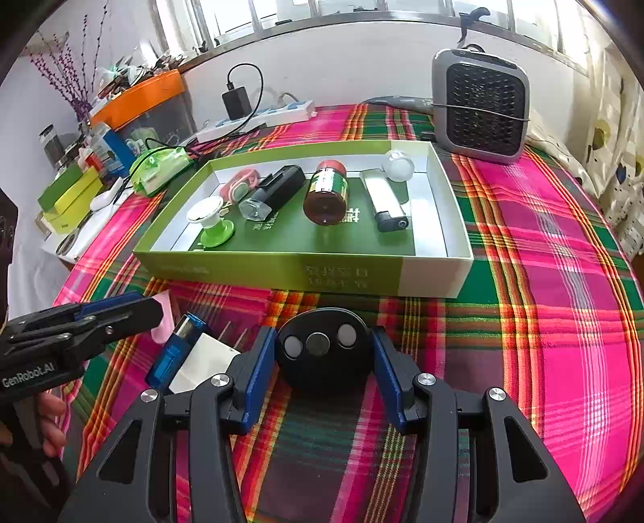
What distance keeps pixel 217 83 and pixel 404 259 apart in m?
0.660

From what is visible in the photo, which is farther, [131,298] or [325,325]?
[131,298]

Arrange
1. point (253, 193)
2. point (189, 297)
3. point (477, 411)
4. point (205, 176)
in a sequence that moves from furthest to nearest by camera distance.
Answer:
point (205, 176)
point (253, 193)
point (189, 297)
point (477, 411)

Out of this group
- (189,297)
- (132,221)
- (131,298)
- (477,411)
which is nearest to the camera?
(477,411)

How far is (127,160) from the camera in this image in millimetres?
457

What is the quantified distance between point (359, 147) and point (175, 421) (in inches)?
9.43

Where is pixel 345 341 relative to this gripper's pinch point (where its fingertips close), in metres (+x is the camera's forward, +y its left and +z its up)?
(-0.020, -0.010, 0.004)

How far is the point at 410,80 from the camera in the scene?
1.213 feet

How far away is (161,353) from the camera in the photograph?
4.54 inches

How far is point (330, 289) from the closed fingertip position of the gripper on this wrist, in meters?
0.031

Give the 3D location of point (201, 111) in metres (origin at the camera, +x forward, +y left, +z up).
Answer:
(0.530, 0.334, 0.444)

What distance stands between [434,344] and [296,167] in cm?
18.8

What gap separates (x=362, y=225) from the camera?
182 mm

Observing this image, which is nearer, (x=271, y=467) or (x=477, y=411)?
(x=477, y=411)

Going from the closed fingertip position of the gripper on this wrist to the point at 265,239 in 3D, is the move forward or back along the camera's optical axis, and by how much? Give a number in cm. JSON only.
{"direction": "forward", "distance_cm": 6.1}

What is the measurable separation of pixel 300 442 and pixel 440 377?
0.251 ft

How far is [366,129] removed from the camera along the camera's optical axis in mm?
322

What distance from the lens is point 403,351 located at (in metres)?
0.119

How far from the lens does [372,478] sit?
3.20 inches

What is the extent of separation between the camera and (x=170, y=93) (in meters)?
0.416

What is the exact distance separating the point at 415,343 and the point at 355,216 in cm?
10.8

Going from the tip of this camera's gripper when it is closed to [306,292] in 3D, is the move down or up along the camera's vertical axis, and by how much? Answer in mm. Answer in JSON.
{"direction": "up", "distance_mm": 22}

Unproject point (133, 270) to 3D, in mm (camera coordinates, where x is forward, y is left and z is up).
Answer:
(207, 197, 0)

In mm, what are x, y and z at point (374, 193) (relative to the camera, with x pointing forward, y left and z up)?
(188, -44, 61)

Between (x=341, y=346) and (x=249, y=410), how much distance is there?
52 millimetres

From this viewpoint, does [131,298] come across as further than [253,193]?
No

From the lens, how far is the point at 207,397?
0.217 feet
